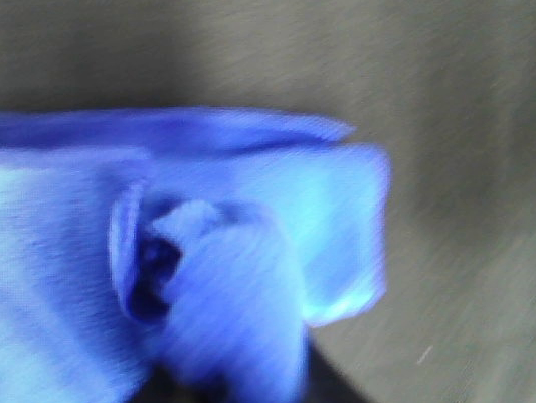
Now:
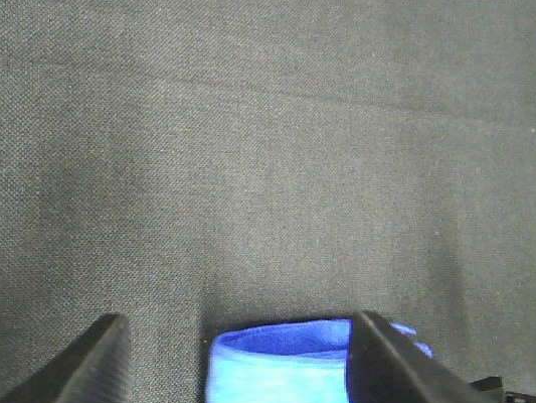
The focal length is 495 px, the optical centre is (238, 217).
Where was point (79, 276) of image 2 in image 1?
out of view
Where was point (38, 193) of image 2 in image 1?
out of view
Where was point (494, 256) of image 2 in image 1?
[493, 27]
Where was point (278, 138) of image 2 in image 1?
out of view
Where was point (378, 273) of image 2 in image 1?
[292, 42]
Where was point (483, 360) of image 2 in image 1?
[458, 184]
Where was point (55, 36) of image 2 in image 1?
out of view
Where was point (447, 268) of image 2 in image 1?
[412, 41]
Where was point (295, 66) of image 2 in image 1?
out of view
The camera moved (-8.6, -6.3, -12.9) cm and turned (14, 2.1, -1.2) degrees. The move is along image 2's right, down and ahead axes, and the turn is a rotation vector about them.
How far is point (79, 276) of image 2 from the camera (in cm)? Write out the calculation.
Same point in image 1: out of view, so can't triangulate
Estimated depth ≈ 27.8 cm
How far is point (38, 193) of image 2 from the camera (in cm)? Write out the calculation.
Same point in image 1: out of view, so can't triangulate
Estimated depth ≈ 27.3 cm
